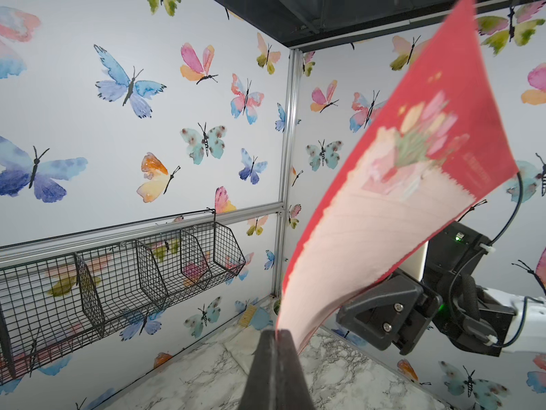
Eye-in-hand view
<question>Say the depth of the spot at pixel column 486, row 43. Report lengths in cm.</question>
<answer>54.7</answer>
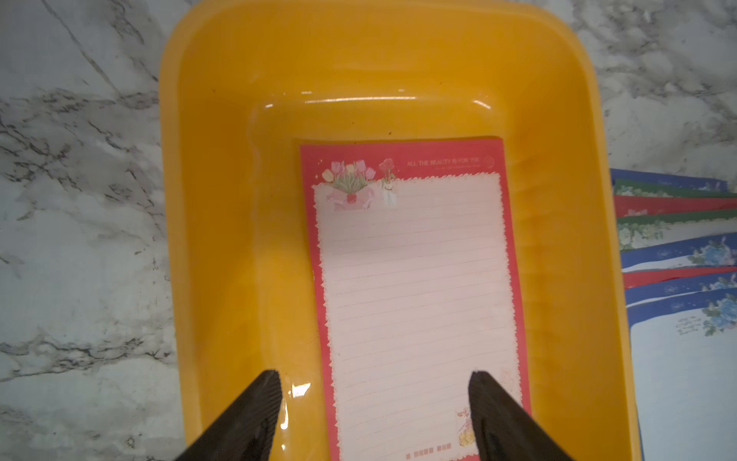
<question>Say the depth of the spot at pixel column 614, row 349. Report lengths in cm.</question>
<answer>15.5</answer>
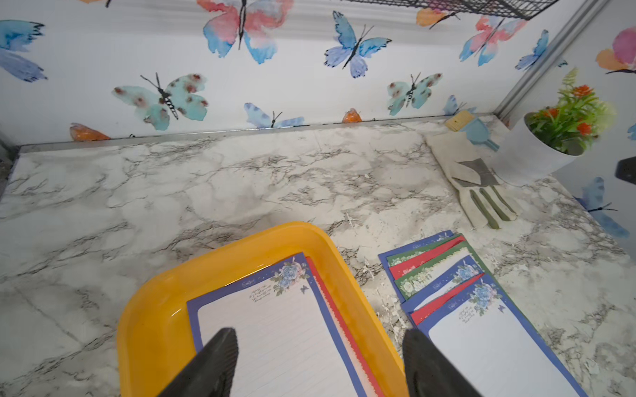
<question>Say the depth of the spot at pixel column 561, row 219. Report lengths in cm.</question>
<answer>53.6</answer>
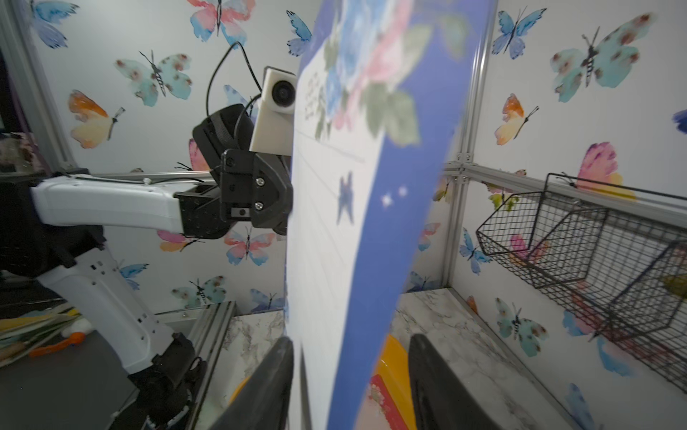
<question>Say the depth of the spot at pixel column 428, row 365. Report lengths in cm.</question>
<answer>7.8</answer>
